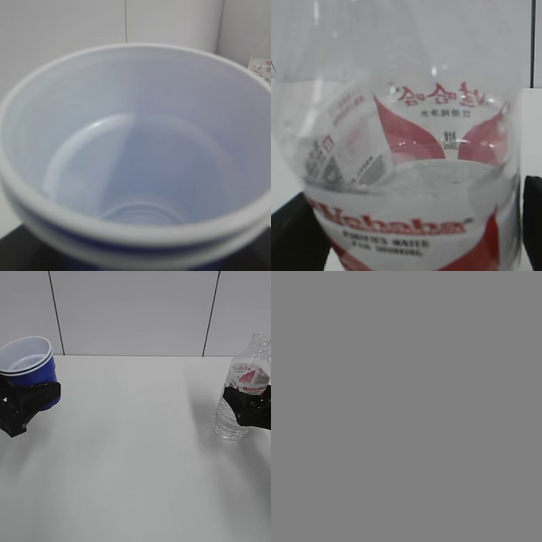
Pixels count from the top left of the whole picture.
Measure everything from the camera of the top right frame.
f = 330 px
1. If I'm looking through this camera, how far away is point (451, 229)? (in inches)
Estimated at 3.1 inches.
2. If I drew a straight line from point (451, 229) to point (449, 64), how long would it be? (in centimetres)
Around 35.1 centimetres.
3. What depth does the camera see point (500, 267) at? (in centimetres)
Its depth is about 9.1 centimetres.
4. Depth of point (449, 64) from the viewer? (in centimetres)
40.8 centimetres, roughly.
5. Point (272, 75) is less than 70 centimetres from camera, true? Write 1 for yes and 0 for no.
1
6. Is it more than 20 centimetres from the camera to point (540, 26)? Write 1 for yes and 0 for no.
1
